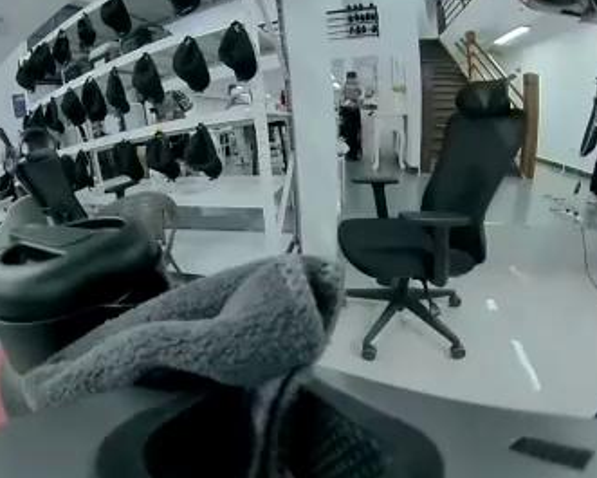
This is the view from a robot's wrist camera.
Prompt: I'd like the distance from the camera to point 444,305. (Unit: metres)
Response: 1.428 metres

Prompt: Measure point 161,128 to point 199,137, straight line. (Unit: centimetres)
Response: 28.2 centimetres

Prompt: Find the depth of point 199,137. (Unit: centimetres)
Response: 116.2 centimetres

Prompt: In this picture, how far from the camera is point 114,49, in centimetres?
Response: 127.0 centimetres

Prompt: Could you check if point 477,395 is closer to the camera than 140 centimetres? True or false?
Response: True

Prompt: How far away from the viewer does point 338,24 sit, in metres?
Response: 5.959 metres

